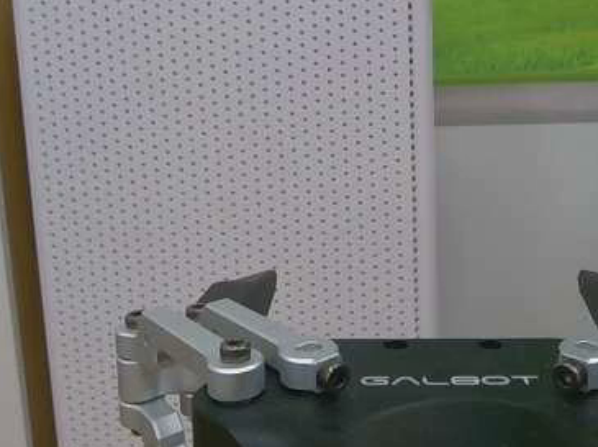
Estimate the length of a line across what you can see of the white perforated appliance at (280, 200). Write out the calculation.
Physical span: about 54.5 cm
Edge pixels: (34, 212), (432, 194)
Span in pixels = sqrt((432 - 34)^2 + (212 - 194)^2) = 398 px
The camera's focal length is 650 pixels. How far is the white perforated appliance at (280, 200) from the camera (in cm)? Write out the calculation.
Distance from the camera = focal length * physical span / span in pixels = 650 * 54.5 / 398 = 89.0 cm
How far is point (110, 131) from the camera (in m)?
0.862
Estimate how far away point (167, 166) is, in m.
0.865
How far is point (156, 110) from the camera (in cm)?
85.5
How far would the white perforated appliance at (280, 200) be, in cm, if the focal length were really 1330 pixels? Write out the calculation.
Distance from the camera = focal length * physical span / span in pixels = 1330 * 54.5 / 398 = 182.1 cm
